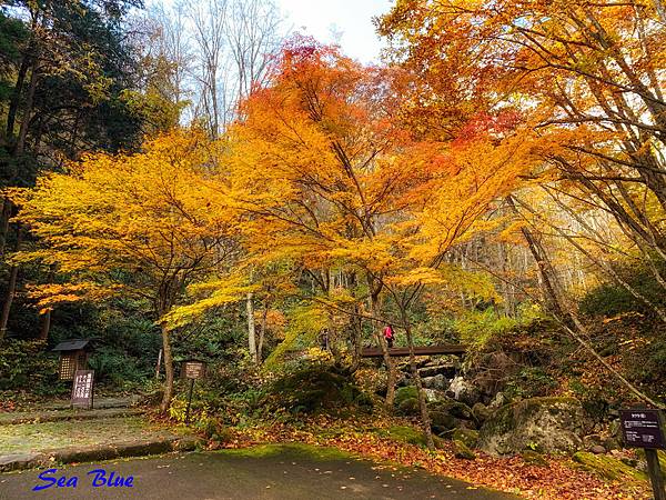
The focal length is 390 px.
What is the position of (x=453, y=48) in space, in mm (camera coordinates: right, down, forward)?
(1691, -2829, 5434)

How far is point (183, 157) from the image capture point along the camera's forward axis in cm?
1009

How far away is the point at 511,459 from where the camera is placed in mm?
6887

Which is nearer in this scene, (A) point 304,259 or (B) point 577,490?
(B) point 577,490

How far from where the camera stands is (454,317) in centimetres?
2197

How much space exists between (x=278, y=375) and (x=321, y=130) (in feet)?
25.6

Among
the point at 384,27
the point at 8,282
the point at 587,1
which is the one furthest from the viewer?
the point at 8,282

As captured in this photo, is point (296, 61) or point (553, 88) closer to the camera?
point (553, 88)

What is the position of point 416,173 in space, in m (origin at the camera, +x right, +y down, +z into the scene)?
(1.66, -1.51, 7.68)

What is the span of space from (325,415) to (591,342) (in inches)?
272

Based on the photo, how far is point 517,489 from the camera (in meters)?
4.92

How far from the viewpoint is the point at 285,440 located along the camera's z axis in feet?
24.0

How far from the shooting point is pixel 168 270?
341 inches

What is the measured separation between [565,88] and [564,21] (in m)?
2.01

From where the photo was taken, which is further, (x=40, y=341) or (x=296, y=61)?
(x=40, y=341)

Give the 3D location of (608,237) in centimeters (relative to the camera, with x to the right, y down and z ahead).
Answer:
(1215, -56, 1705)

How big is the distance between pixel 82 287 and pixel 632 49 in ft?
35.0

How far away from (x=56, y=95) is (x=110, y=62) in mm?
2146

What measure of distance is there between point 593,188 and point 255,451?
285 inches

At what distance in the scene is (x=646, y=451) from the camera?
401cm

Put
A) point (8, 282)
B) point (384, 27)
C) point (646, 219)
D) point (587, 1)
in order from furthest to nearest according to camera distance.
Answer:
point (8, 282)
point (646, 219)
point (384, 27)
point (587, 1)

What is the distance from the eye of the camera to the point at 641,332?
30.6ft

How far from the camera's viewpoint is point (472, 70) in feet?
18.8
